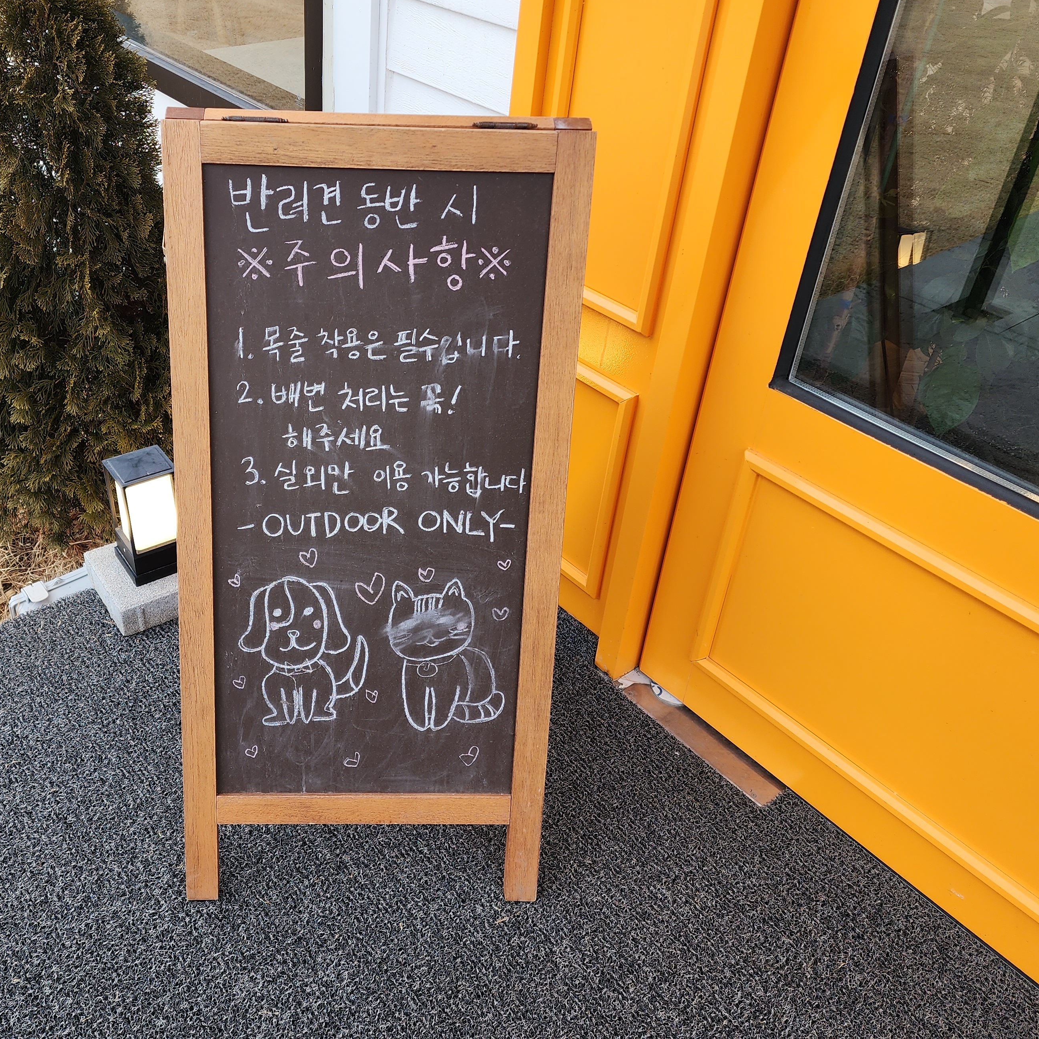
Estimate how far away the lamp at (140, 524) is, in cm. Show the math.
Endpoints: (135, 450), (156, 580)
Physical size ≈ 24.8 cm
Size in pixels = √((156 - 135)² + (580 - 450)²) = 132 px
Focal length ≈ 1060 px
Depth = focal length · physical size / size in pixels = 1060 · 24.8 / 132 = 199.2 cm
